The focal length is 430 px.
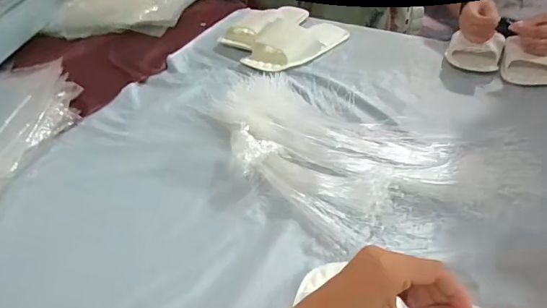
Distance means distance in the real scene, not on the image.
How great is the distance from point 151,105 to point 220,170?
220mm

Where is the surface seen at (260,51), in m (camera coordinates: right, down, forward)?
(-0.027, -0.203, 0.855)

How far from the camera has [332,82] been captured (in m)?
0.764

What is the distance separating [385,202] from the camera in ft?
1.647

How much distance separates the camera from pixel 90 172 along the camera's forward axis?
57.8 cm

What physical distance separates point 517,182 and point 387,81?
0.978 ft

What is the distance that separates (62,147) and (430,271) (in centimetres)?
53.4

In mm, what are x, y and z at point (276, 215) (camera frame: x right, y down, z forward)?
(3, 74, 517)

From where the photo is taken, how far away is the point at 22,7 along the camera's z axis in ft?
2.974

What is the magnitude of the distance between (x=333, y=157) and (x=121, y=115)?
0.364m

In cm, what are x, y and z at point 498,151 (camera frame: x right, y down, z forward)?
(30.1, -0.3, 57.5)

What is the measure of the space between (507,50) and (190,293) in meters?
0.708

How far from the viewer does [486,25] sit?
0.756 m

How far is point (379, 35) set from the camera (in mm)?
927

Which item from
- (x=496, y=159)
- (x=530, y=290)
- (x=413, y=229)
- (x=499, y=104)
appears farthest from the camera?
(x=499, y=104)

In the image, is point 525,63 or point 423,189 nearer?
point 423,189

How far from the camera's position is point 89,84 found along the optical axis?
0.788 m

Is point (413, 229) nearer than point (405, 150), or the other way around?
point (413, 229)

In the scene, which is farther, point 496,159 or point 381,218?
point 496,159

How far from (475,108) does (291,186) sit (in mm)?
356

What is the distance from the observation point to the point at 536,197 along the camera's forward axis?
0.534 m

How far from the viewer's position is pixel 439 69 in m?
0.807

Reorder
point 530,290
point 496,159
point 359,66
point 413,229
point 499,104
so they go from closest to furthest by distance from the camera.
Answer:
point 530,290
point 413,229
point 496,159
point 499,104
point 359,66
